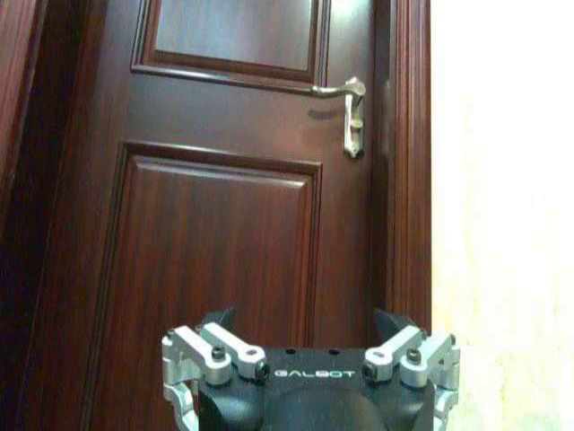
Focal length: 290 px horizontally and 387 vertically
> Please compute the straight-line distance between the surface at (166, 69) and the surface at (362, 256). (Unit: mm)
513 millimeters.
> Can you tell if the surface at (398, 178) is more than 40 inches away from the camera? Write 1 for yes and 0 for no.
0
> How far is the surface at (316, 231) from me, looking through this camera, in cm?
60.7 centimeters.
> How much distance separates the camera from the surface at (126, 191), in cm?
59.0 centimeters.
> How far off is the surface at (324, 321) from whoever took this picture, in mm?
585 millimeters.
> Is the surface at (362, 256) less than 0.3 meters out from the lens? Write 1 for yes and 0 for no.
0
